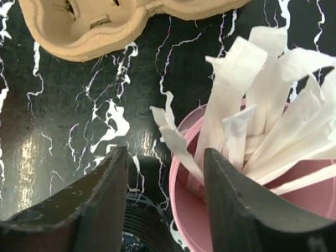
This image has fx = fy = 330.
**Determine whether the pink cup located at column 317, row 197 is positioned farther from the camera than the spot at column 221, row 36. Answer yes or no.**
no

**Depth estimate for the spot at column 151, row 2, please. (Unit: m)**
0.270

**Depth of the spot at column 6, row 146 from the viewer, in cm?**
34.6

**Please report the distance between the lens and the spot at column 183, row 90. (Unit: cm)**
33.8

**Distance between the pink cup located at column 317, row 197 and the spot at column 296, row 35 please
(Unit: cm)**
18.7

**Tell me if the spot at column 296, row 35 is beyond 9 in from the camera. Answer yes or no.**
yes

